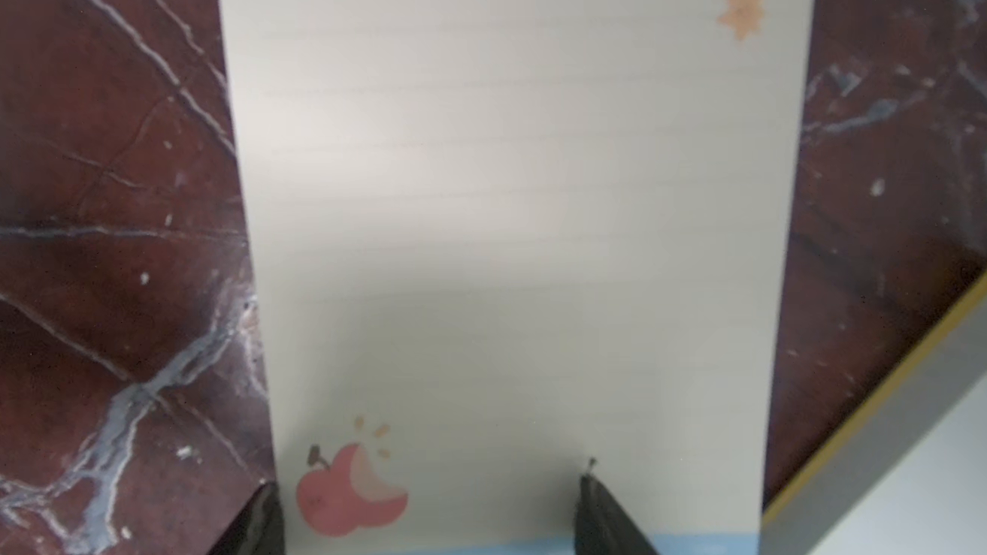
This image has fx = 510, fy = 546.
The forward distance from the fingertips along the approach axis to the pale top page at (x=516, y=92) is 1.9 cm.
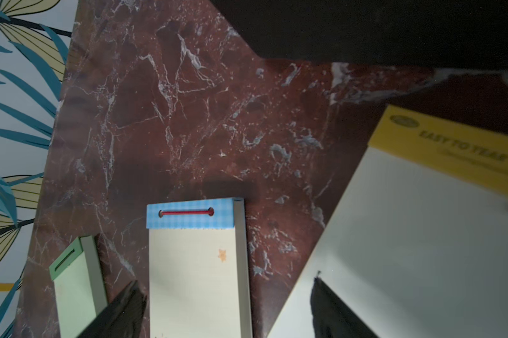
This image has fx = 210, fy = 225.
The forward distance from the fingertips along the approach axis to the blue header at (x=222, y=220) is 5.6 cm.
